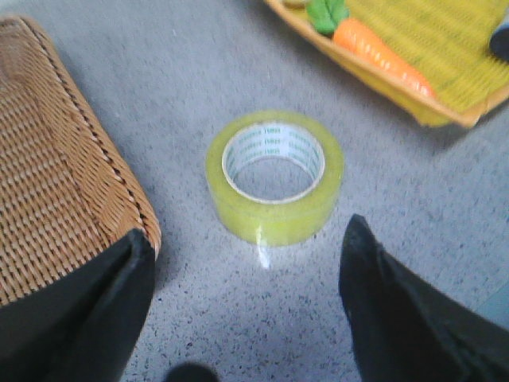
position of the tape wrt camera, x right, y down, z forward, units m? Answer: (0.033, -0.032, 0.342)
What are the coordinates, in m, of the toy carrot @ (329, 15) in a camera-centered frame with axes x right, y down, z forward? Answer: (0.082, -0.174, 0.433)
